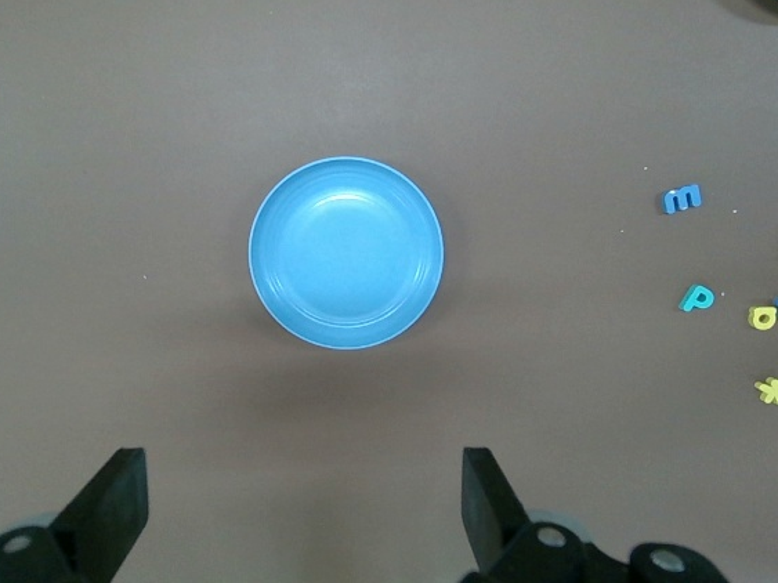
Ignoring sideways offset, the blue plate at (346, 241) is ahead of the fingertips along the gripper's axis by 39.7cm.
The side offset from the fingertips to the blue plate at (346, 241) works out to 1.6cm to the right.
Pointing the TCP at the blue plate at (346, 241) means moving it in the image up.
